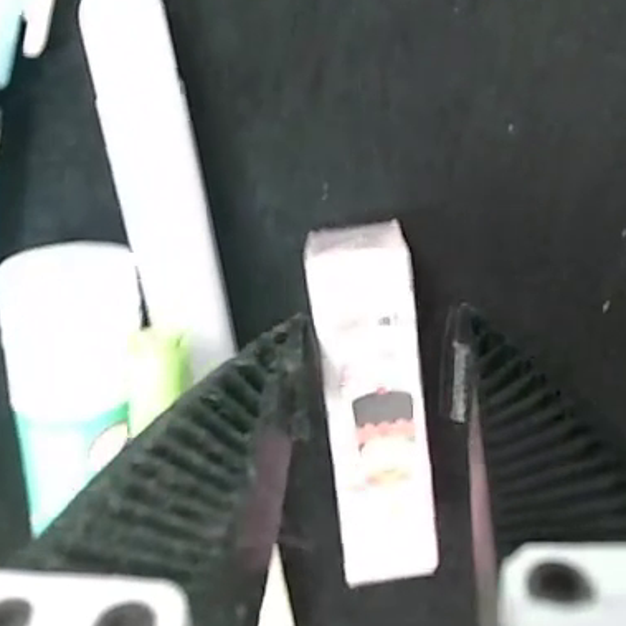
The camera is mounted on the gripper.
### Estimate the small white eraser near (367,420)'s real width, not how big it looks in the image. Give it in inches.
Approximately 0.6 in.

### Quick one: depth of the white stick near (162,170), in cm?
Approximately 12.0 cm.

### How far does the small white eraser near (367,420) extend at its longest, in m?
Approximately 0.063 m.

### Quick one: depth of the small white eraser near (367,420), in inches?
Approximately 4.9 in.

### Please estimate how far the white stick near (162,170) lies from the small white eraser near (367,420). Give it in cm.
Approximately 5.2 cm.

